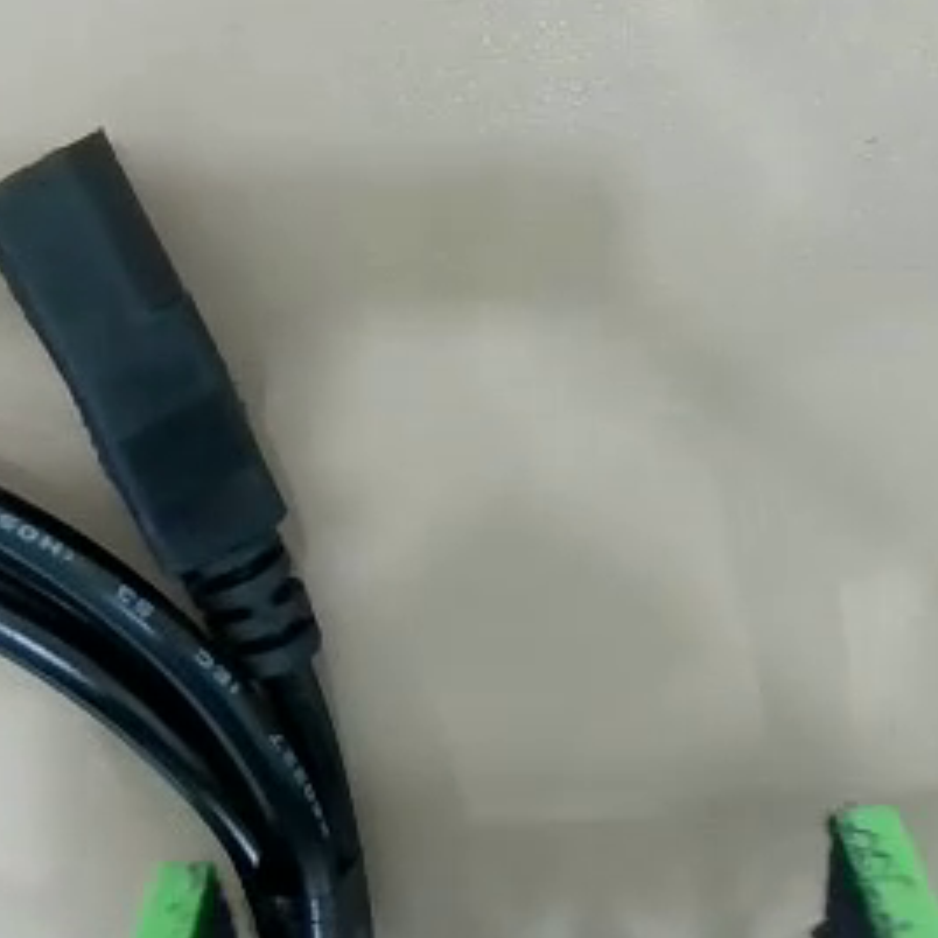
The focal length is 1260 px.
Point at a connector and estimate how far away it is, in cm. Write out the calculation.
Location: (71, 243)
Edge pixels: (74, 396), (204, 327)
Size in pixels = sqrt((204 - 74)^2 + (396 - 327)^2) = 147 px
Real size ≈ 1.4 cm
Depth = focal length * real size / size in pixels = 1260 * 1.4 / 147 = 12.0 cm
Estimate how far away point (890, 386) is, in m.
0.146
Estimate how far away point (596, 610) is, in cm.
15.1
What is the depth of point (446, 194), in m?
0.133
